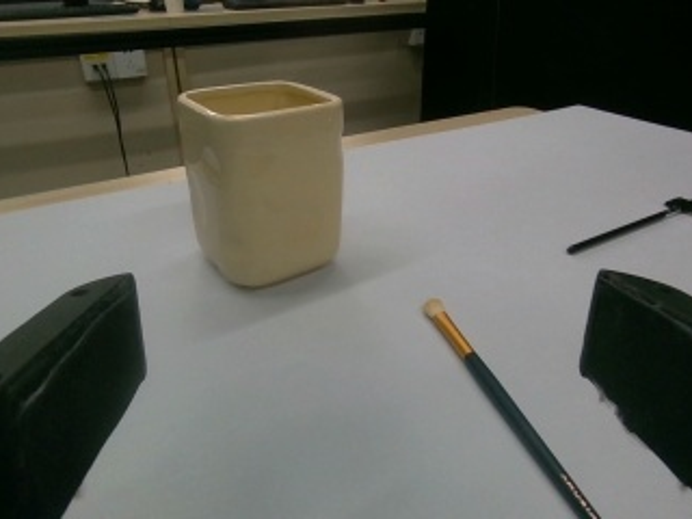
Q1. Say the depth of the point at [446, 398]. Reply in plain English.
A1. The point at [446, 398] is at a depth of 8.9 inches.

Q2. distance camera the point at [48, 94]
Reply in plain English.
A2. In camera coordinates, the point at [48, 94] has a depth of 47.5 inches.

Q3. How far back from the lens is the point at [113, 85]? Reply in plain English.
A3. The depth at the point at [113, 85] is 50.8 inches.

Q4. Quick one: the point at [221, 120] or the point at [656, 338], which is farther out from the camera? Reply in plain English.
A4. Between the point at [656, 338] and the point at [221, 120], the object deeper in the scene is the point at [221, 120].

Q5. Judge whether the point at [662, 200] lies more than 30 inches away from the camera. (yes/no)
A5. no

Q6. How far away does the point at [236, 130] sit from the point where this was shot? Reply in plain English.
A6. The point at [236, 130] is at a depth of 9.4 inches.

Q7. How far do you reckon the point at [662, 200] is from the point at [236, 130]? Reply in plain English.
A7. The estimated distance from the point at [236, 130] to the point at [662, 200] is 15.1 inches.

